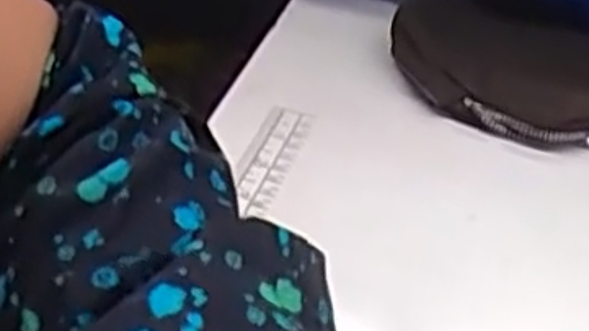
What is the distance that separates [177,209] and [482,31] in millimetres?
322

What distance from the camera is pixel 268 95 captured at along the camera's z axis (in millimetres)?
515

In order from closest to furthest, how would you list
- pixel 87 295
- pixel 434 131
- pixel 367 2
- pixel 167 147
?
pixel 87 295 < pixel 167 147 < pixel 434 131 < pixel 367 2

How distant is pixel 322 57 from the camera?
0.55 m

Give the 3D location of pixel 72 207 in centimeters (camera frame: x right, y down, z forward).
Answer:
(-6.6, 1.3, 31.5)

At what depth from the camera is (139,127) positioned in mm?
340

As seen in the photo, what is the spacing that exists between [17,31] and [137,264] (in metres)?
0.11

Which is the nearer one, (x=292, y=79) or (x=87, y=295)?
(x=87, y=295)

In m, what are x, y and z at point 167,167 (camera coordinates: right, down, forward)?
(-0.041, 0.001, 0.339)

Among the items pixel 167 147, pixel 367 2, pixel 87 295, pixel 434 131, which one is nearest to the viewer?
pixel 87 295

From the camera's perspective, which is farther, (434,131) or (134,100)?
(434,131)

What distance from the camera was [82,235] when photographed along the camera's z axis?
31.0 centimetres

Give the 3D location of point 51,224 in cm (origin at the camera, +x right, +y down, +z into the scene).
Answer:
(-7.2, 1.8, 31.4)

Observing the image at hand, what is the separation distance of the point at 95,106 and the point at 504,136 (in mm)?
242

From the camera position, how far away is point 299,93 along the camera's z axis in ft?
1.70

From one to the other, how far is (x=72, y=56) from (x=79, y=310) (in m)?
0.10

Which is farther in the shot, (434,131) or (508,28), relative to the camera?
(508,28)

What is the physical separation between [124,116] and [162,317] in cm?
9.8

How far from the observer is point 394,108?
521 mm

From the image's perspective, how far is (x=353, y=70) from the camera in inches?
21.38

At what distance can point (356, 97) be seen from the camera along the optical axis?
523mm

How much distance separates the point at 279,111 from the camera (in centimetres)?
50.9

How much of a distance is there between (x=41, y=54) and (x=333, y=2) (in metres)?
0.27
